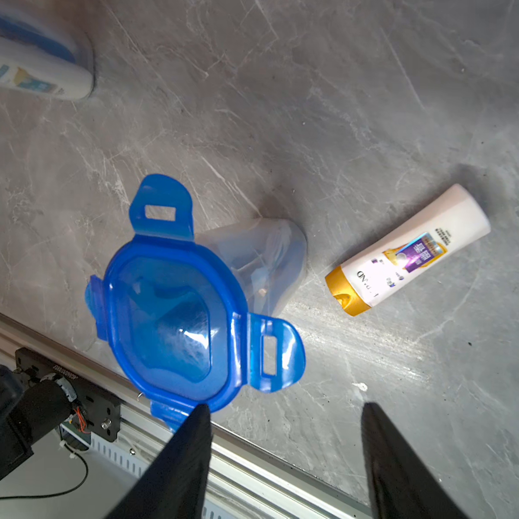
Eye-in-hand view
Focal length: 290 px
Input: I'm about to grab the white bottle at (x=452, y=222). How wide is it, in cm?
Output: 3.5 cm
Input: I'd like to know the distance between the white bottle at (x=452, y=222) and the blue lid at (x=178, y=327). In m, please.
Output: 0.180 m
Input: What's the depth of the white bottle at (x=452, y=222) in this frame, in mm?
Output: 196 mm
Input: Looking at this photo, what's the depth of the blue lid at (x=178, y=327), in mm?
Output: 135 mm
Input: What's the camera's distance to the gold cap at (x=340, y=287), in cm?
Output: 23.7 cm
